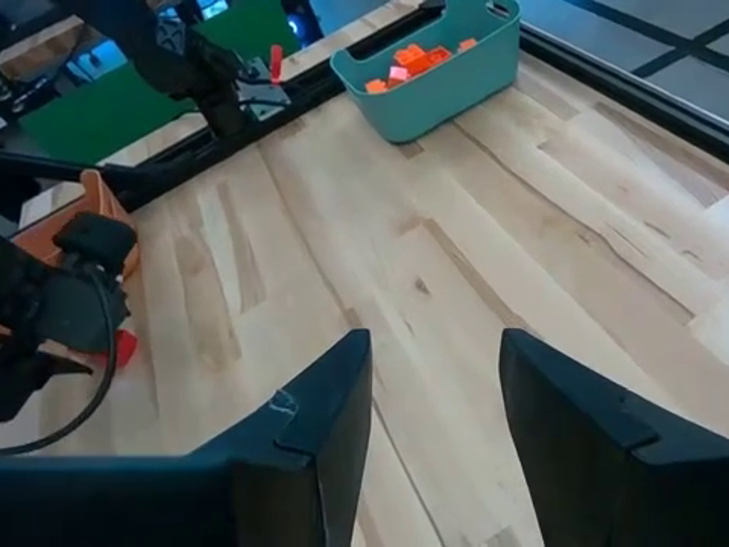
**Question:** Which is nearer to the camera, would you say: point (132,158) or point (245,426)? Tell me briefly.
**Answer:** Point (245,426), it seems.

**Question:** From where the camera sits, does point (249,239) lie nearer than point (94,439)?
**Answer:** no

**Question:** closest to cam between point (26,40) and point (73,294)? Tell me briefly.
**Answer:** That's point (73,294).

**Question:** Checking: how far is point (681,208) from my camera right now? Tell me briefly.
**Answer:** Maybe 38.7 cm.

